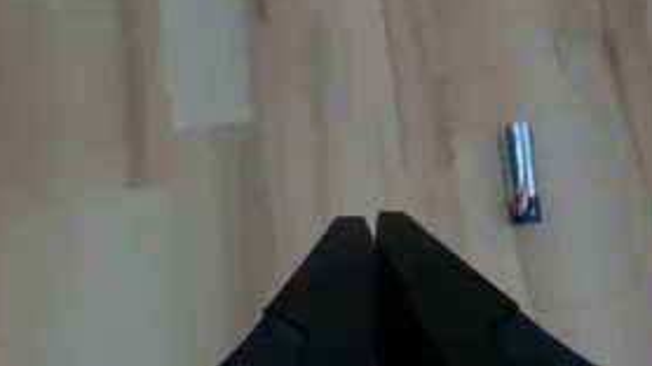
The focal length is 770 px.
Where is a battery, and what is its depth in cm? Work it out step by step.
Location: (519, 158)
Edge pixels: (515, 122), (525, 220)
Size in the image = √((525 - 515)² + (220 - 122)²) = 99 px
Physical size ≈ 4.8 cm
Depth = focal length · physical size / size in the image = 770 · 4.8 / 99 = 37.3 cm
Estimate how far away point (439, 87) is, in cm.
38.2
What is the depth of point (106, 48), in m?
0.383
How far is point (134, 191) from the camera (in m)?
0.366
